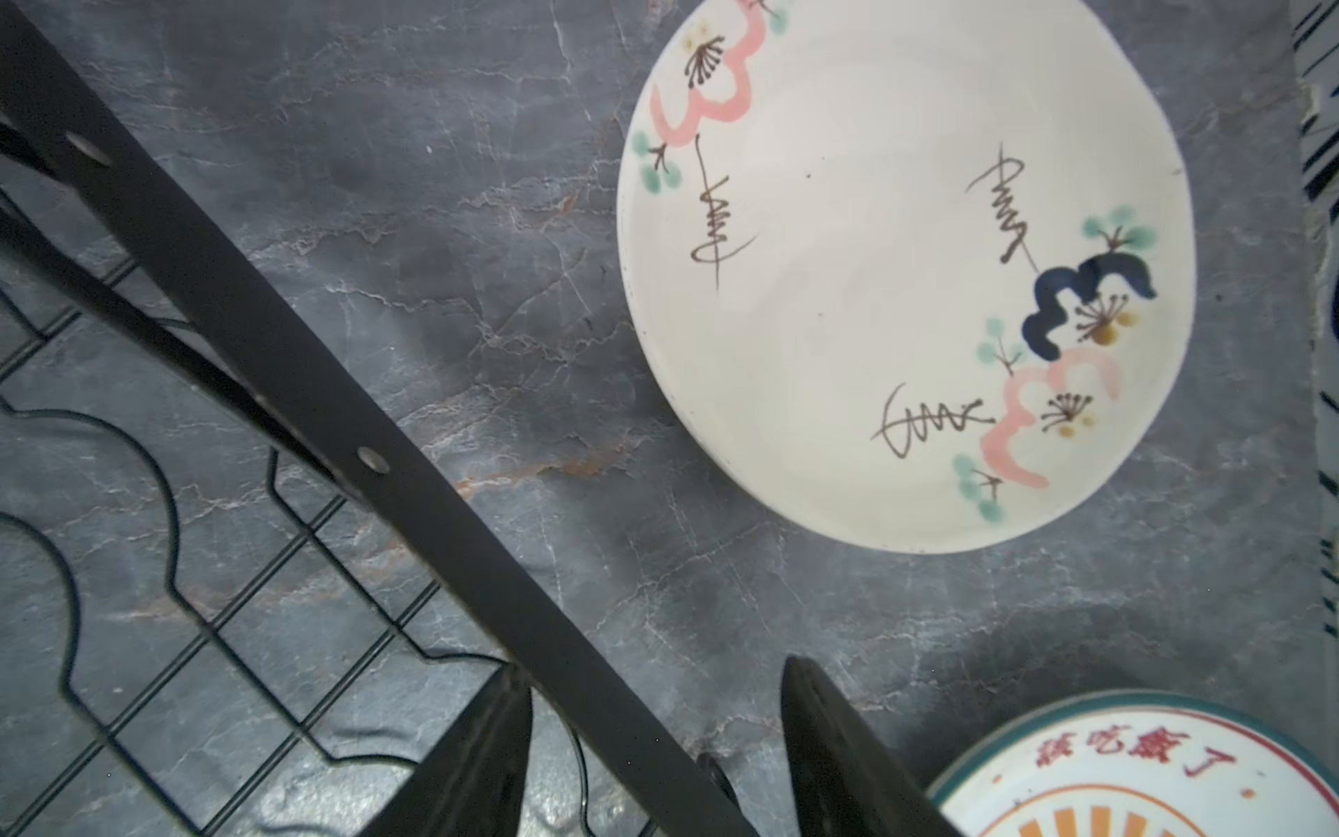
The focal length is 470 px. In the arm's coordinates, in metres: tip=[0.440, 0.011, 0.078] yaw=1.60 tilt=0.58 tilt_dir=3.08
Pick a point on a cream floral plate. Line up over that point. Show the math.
Cream floral plate: at (909, 242)
Going straight down, the gripper lands at: (638, 595)
Error right in the image ≈ 0.098 m
Error up in the image ≈ 0.116 m
Image right, in the arm's axes = (cos(yaw), sin(yaw)) = (cos(1.60), sin(1.60)) = (-0.029, 1.000)
Image up, in the arm's axes = (-sin(yaw), cos(yaw)) = (-1.000, -0.029)
Move = error right × image right + error up × image up = 0.098 × (-0.029, 1.000) + 0.116 × (-1.000, -0.029) = (-0.119, 0.095) m
New position = tip + move = (0.440, 0.011) + (-0.119, 0.095) = (0.321, 0.106) m
Distance to move = √((-0.119)² + 0.095²) = 0.152 m
Lined up already (within 0.02 m)? 0.152 ≥ 0.02, so no
